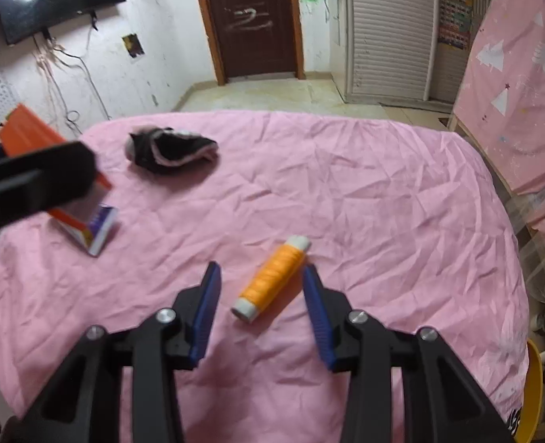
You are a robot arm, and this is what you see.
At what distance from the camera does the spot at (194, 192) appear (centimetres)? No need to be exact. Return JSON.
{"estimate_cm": 19}
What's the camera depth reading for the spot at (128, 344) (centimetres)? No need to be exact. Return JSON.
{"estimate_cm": 6}
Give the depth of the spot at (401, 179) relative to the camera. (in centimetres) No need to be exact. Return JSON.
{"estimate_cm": 17}
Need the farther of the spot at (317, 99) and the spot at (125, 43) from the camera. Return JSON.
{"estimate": "spot at (317, 99)"}
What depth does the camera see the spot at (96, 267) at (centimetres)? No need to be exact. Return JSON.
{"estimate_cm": 15}
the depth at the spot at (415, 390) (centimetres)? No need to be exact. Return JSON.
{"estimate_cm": 5}
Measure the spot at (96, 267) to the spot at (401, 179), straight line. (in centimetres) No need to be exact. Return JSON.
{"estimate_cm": 25}
